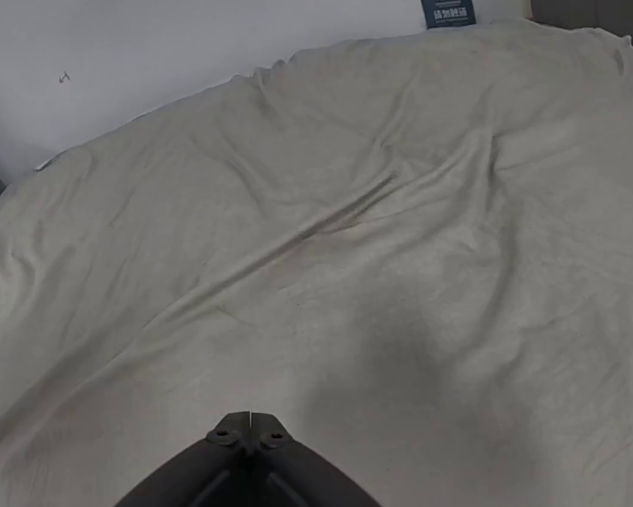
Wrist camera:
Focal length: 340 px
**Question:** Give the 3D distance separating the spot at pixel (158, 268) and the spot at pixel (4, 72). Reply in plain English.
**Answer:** About 129.3 centimeters apart.

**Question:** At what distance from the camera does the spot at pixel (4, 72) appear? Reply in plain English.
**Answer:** 78.2 centimeters or so.

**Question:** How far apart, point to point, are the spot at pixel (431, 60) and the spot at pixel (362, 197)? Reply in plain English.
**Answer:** Around 45.3 centimeters, point to point.

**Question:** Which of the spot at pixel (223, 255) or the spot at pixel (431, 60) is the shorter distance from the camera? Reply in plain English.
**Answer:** The spot at pixel (223, 255) is closer to the camera.

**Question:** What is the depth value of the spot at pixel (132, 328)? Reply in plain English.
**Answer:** 26.9 centimeters from the camera.

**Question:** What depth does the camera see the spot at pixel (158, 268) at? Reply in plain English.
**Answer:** Maybe 32.2 centimeters.

